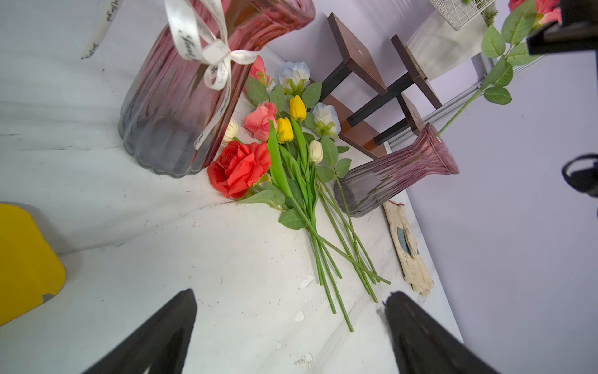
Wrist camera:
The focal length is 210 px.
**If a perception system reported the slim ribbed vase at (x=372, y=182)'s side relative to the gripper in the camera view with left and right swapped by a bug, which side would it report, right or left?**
left

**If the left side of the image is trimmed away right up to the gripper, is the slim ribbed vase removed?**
no

